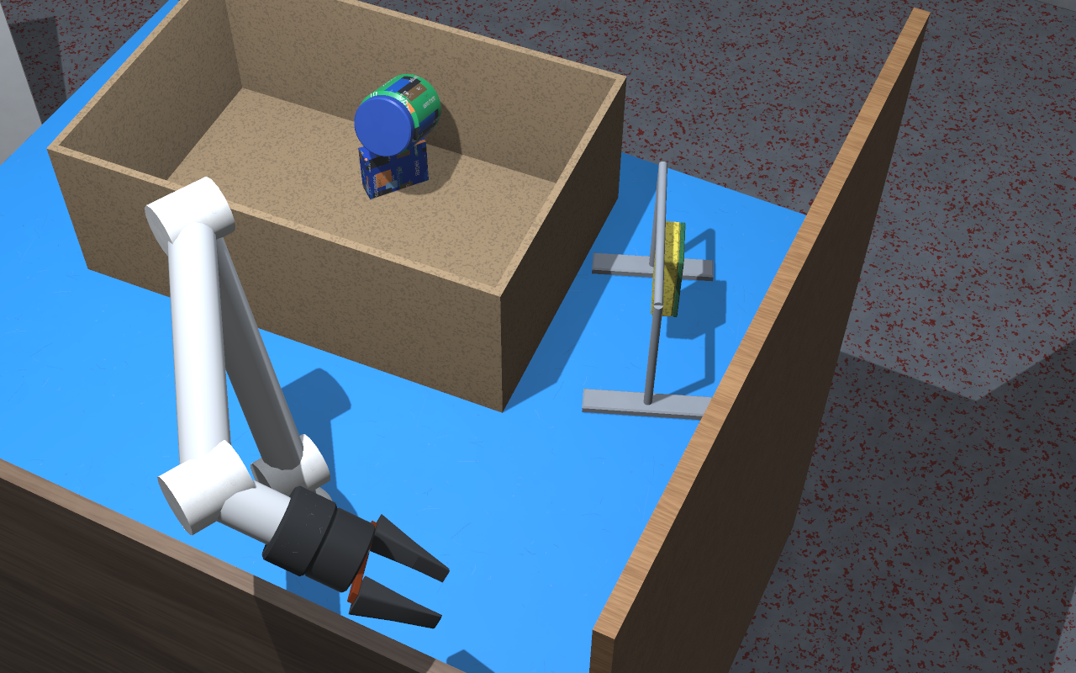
Operator: How far back from the lens is the box at (x=392, y=170)? A rough figure will do.
Robot: 2.0 meters
Operator: How much distance separates the camera from the jar at (x=397, y=115)? A rough figure will do.
Robot: 1.9 meters
Operator: Report the point-to-point distance between the box at (x=392, y=170) and the sponge at (x=672, y=267). A rough figure will do.
Robot: 0.5 meters
Operator: how far apart the point at (x=303, y=92) and the jar at (x=397, y=115)
A rough figure will do.
Robot: 0.3 meters
Operator: camera to the point at (x=604, y=6) longer than camera to the sponge at (x=672, y=267)? (Y/N)
Robot: Y
Operator: If you measured straight from the point at (x=718, y=147) to the point at (x=841, y=169) with a ruler, what would you get? A rough figure will do.
Robot: 1.7 meters
